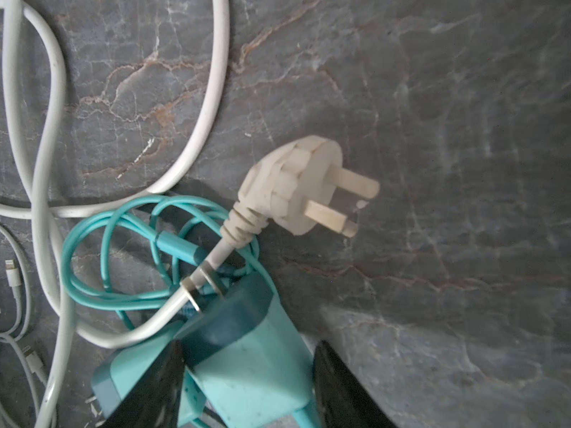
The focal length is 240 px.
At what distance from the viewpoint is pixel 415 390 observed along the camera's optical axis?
0.115 m

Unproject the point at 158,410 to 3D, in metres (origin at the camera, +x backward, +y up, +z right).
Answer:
(-0.059, -0.049, -0.034)

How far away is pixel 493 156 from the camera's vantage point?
10.0 cm

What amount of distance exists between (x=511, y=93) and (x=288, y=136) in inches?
3.06

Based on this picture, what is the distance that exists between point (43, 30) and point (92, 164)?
0.075 m

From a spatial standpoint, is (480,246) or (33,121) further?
(33,121)

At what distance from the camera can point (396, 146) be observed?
0.104m

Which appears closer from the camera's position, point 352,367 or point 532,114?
point 532,114

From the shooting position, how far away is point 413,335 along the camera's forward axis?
11.2 cm

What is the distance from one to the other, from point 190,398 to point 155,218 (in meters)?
0.078

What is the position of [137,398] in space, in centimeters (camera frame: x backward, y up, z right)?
(-5.8, -4.6, -3.9)

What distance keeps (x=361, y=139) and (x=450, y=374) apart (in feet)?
0.323

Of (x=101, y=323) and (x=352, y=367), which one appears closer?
(x=352, y=367)

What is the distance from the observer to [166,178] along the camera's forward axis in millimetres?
115

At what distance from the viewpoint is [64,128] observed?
129 millimetres

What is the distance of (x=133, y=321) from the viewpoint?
0.137 metres

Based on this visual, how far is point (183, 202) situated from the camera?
114mm

